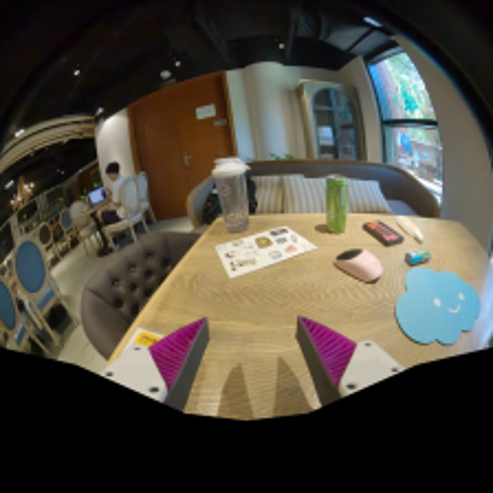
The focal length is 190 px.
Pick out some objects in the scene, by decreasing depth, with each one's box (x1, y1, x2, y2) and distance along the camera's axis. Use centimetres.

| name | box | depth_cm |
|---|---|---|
| blue and white chair | [136, 172, 156, 222] | 257.1 |
| blue and white chair | [103, 178, 150, 251] | 216.6 |
| laptop | [88, 187, 106, 207] | 207.6 |
| striped cushion | [251, 176, 282, 213] | 140.9 |
| striped cushion | [282, 176, 326, 213] | 120.4 |
| striped cushion | [348, 178, 392, 213] | 109.8 |
| brown tufted armchair | [81, 233, 200, 359] | 61.5 |
| clear plastic tumbler | [211, 156, 249, 233] | 47.4 |
| white sticker sheet | [216, 227, 317, 277] | 44.7 |
| green can | [326, 176, 348, 233] | 42.8 |
| pink computer mouse | [335, 249, 383, 282] | 31.2 |

